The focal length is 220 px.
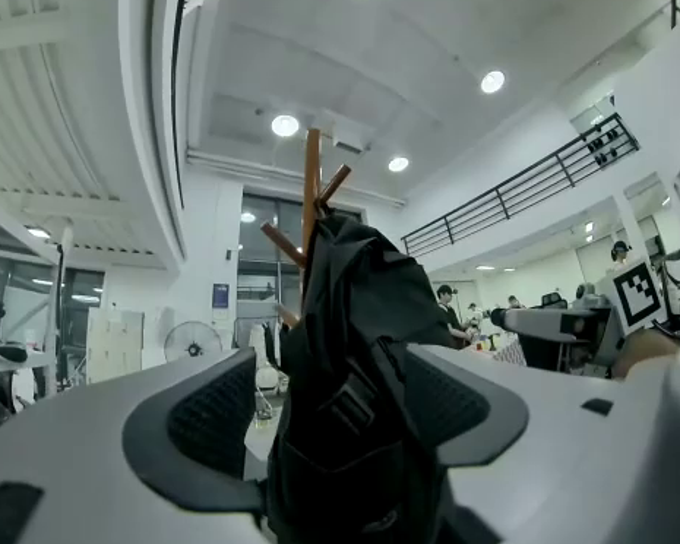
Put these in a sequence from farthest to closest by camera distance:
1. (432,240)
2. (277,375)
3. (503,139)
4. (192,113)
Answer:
(432,240), (503,139), (192,113), (277,375)

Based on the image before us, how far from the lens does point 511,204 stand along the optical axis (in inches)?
162.62

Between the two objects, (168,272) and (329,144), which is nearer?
(168,272)

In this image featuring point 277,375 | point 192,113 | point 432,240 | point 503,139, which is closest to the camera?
point 277,375

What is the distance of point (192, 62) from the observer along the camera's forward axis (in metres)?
2.025

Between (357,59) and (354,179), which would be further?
(354,179)

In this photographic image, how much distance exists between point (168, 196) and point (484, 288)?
10.389 m

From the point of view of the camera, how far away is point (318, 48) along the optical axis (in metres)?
2.919

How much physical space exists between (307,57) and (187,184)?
3569 mm

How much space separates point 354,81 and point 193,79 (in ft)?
10.445

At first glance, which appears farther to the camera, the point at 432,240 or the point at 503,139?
the point at 432,240

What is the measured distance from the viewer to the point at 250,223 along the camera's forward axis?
478.2 centimetres

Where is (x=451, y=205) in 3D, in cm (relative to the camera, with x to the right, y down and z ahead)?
(305.5, -174.6, 552.3)

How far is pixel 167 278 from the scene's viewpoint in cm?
332.0

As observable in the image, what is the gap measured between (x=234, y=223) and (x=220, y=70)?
10.269ft

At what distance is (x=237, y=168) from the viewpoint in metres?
4.182

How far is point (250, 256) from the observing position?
4605mm

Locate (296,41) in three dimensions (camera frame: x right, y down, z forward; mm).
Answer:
(-775, -4167, 2711)

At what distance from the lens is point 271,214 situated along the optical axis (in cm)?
511.9

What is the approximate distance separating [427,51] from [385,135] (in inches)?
91.19

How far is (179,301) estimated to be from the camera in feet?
11.023

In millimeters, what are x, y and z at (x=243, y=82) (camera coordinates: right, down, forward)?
(-1934, -3740, 3226)

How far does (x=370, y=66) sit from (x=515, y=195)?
13.724ft
